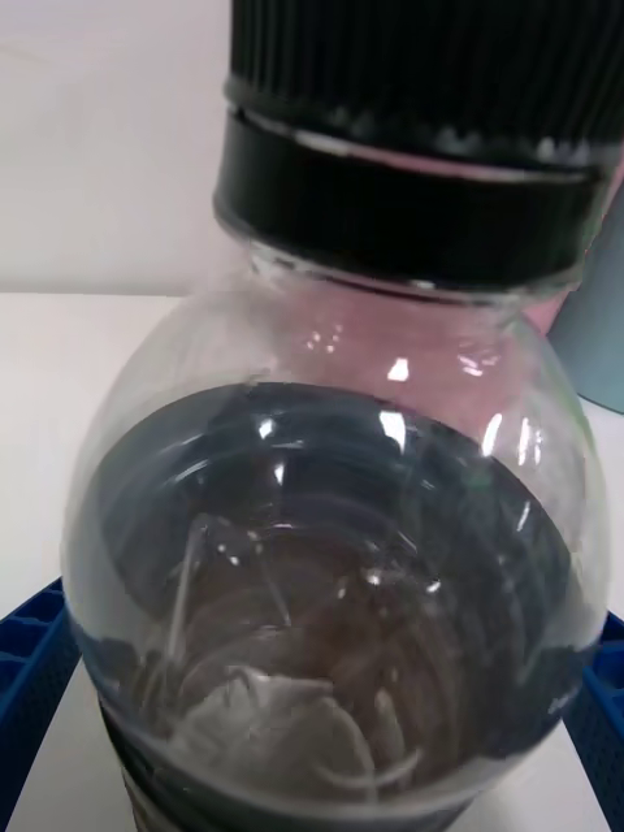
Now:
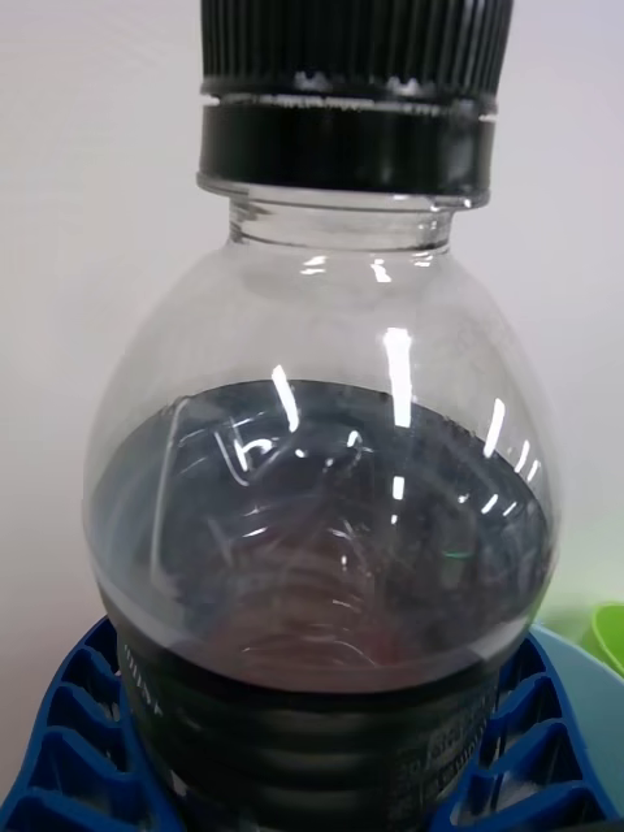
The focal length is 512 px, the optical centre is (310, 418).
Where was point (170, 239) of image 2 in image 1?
out of view
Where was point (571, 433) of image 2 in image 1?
out of view
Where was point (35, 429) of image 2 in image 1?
out of view
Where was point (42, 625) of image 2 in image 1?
out of view
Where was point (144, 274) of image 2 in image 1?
out of view
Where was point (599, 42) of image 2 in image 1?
out of view
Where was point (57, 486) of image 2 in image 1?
out of view
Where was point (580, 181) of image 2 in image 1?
out of view
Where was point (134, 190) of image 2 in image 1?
out of view
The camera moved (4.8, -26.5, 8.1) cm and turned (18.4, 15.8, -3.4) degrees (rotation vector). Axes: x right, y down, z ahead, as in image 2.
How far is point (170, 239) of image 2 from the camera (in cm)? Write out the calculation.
Match in image 1: out of view, so can't triangulate
Depth ≈ 20.8 cm
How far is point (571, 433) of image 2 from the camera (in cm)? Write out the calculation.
Match in image 1: out of view, so can't triangulate
Depth ≈ 32.3 cm
